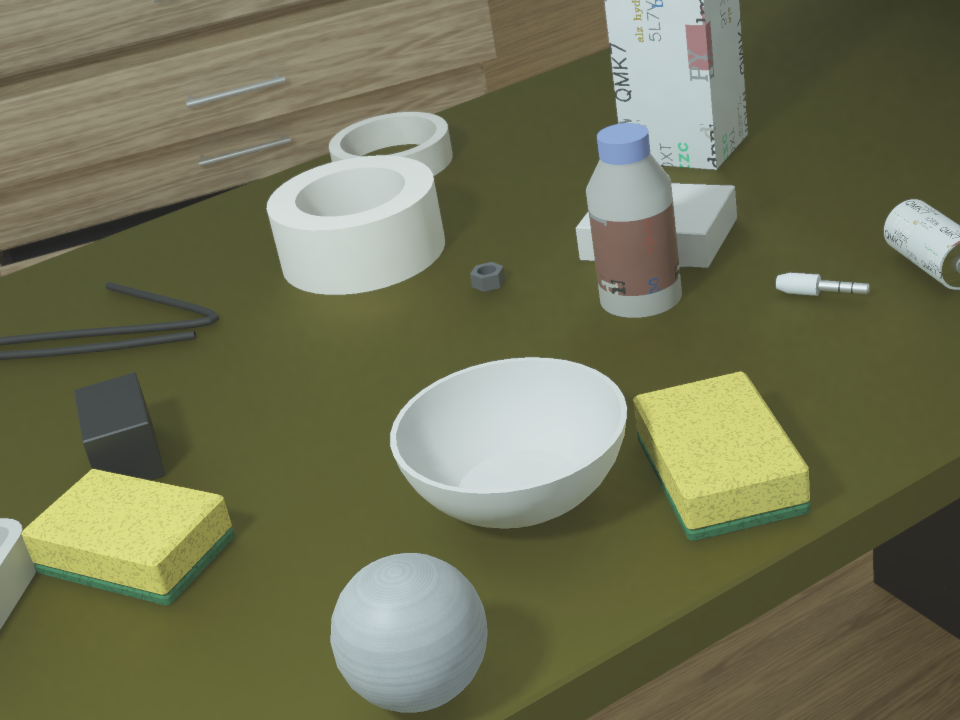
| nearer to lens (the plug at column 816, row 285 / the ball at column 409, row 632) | the ball |
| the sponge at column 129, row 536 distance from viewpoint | 0.73m |
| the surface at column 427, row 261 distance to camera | 0.99m |
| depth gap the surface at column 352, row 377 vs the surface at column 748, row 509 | 0.18m |
